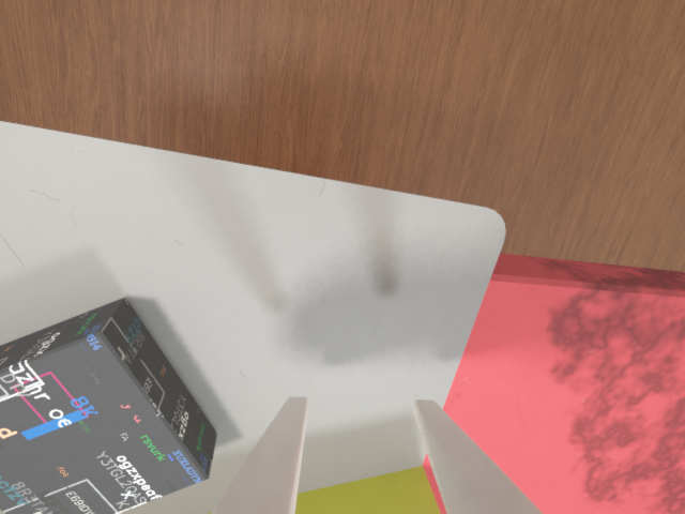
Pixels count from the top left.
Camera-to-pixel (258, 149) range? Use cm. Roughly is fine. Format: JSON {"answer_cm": 99}
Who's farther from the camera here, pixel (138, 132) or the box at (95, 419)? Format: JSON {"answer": "pixel (138, 132)"}
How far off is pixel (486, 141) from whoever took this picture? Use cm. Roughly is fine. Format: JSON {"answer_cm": 106}
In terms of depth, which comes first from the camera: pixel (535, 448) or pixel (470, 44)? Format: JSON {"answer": "pixel (535, 448)"}
